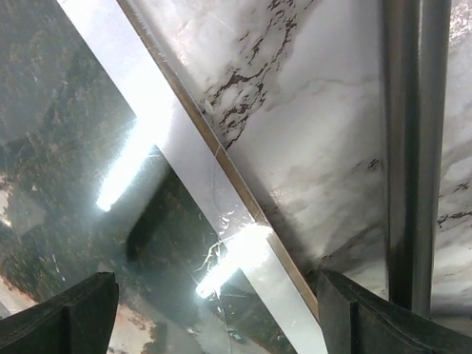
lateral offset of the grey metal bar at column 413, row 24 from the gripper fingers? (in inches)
Right by 2.0 in.
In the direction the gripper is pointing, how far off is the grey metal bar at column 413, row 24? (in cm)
1.3 cm.
